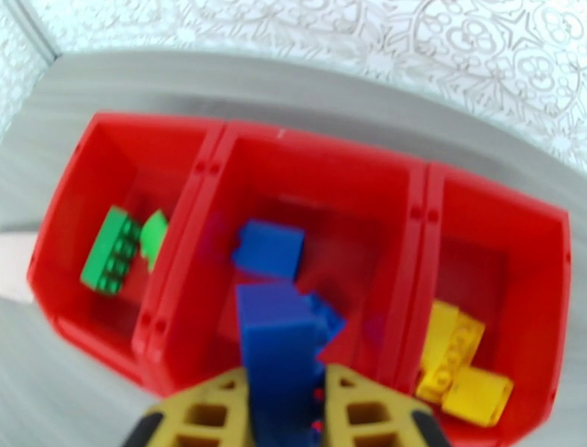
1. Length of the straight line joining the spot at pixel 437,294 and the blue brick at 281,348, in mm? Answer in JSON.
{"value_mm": 178}
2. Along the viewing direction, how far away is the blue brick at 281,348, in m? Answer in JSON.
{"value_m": 0.074}
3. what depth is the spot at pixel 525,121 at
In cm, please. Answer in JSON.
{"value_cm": 25.9}
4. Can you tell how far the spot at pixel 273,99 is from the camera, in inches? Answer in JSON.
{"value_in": 11.1}
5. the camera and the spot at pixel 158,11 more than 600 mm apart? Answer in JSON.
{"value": false}
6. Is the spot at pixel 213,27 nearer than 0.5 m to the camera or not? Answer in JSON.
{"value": true}
